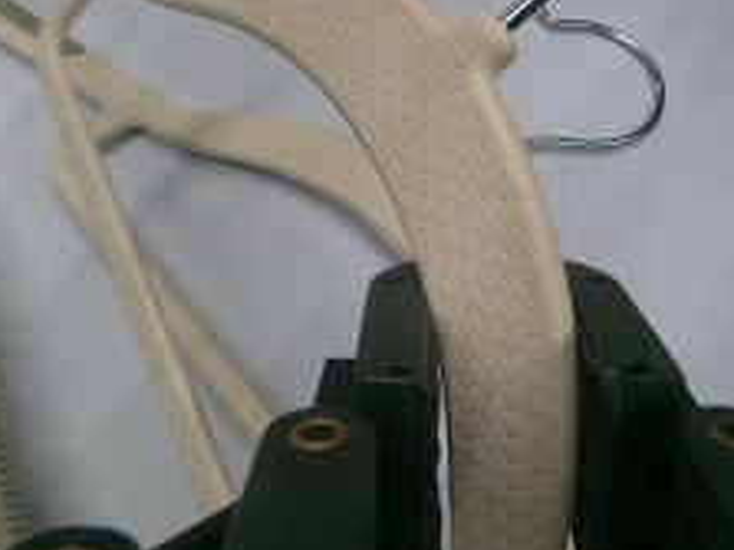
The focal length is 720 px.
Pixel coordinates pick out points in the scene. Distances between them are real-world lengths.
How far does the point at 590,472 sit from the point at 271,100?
5.86 inches

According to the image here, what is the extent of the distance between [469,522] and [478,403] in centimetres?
1.5

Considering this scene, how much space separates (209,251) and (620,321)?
11.7 cm

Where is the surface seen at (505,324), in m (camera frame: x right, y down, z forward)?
(0.016, 0.006, 0.082)

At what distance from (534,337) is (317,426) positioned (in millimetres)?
27

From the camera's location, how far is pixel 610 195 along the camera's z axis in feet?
0.601

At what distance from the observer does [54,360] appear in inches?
6.51

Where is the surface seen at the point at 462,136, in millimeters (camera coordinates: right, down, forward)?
(11, -16, 83)

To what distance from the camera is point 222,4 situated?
3.71 inches

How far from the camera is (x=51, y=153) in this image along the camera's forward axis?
0.191 metres

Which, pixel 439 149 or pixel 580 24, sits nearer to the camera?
pixel 439 149

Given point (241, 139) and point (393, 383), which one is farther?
point (241, 139)

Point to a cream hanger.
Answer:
(465,215)

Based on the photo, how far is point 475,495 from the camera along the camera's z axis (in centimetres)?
8.5

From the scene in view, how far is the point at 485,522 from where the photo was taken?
8.5 centimetres

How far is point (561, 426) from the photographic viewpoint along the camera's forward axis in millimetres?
81

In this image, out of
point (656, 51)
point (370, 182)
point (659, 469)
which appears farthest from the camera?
point (656, 51)

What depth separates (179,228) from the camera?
7.10 inches
